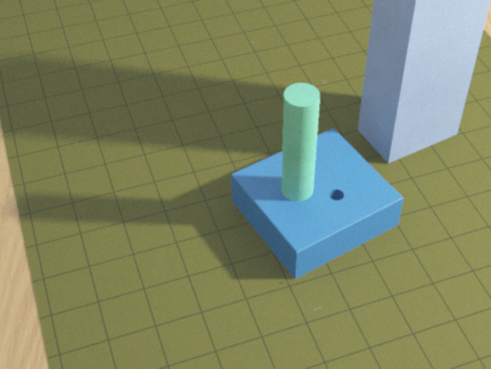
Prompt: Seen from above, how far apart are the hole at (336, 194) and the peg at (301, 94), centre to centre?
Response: 2 cm

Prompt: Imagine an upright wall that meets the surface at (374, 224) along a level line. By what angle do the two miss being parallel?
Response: 0 deg

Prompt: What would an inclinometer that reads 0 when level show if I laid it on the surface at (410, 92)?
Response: 90 deg

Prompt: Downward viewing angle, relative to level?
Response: 47 deg

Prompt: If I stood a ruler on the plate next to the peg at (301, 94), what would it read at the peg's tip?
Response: 7 cm

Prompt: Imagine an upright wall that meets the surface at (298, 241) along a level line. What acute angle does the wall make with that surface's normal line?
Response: 0 deg

